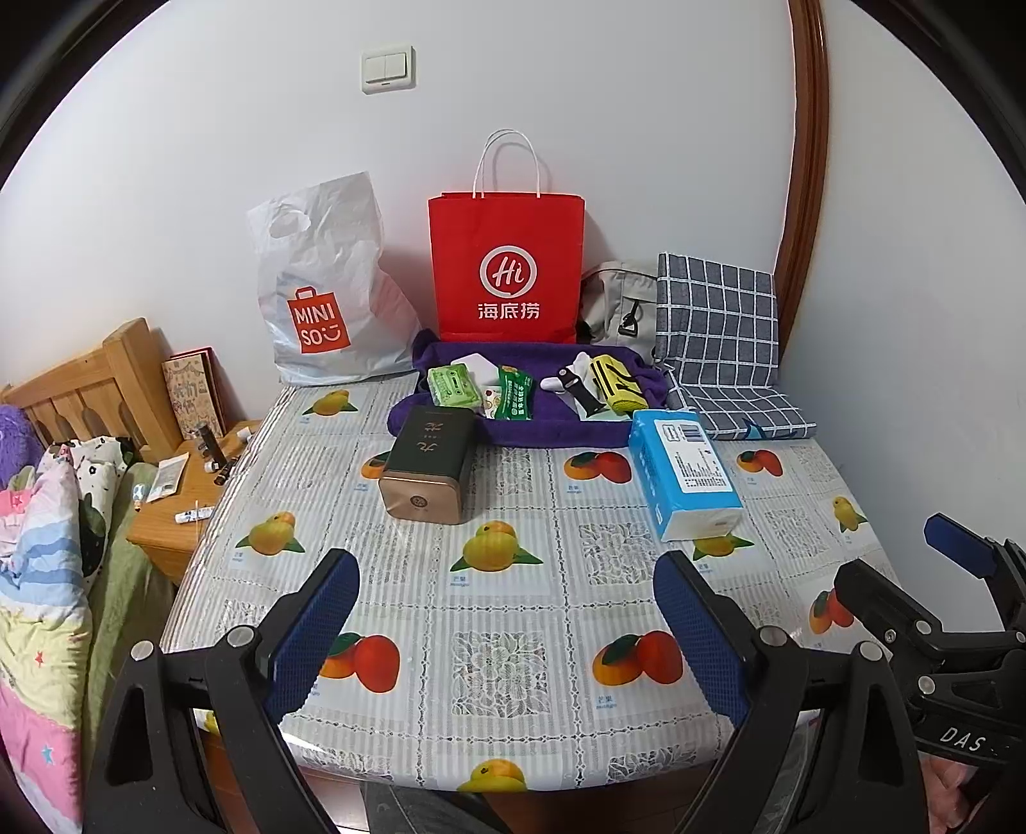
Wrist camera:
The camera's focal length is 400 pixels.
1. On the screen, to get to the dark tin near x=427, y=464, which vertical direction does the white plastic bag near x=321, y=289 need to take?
Down
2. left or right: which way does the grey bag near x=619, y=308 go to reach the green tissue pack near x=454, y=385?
Left
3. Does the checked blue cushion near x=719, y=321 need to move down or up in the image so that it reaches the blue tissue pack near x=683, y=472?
Down
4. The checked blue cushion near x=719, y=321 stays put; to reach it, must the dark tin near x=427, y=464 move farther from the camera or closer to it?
Farther
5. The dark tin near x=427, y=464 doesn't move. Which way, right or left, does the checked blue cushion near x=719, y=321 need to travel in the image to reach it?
Left
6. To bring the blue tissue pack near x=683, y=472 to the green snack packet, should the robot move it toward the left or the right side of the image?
Left
